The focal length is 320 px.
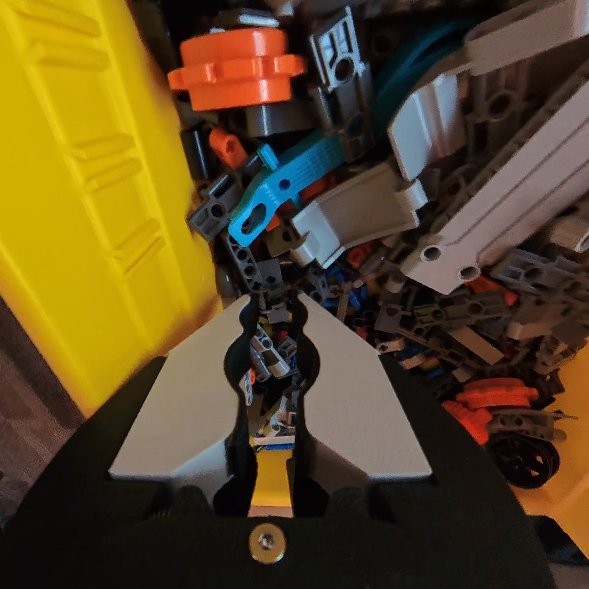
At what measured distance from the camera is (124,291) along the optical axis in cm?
8.5

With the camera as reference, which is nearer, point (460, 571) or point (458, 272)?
point (460, 571)

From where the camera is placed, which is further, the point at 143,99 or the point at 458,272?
the point at 458,272

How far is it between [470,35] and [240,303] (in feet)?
0.324

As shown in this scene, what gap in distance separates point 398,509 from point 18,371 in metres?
1.629

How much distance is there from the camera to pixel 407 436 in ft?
0.229

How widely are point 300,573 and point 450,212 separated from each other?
0.105 metres

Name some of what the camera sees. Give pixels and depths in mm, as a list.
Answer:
- long light grey panel (536,199): 101 mm
- orange wheel hub (235,69): 85 mm
- black wheel (524,464): 185 mm
- dark holed beam (247,264): 137 mm
- yellow bin (56,175): 65 mm

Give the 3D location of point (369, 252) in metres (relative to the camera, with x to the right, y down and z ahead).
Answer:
(0.032, -0.017, 0.141)

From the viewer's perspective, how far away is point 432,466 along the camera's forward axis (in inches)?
2.51

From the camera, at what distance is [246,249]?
0.134 m

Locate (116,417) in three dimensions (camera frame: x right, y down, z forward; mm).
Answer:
(-43, 30, 71)

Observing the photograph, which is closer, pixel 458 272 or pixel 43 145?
pixel 43 145

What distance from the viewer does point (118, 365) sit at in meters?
0.081

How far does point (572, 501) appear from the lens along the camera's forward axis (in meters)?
0.179

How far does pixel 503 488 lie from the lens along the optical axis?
6.0 cm

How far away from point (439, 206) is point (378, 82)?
43 mm

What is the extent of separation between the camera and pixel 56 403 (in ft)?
4.201
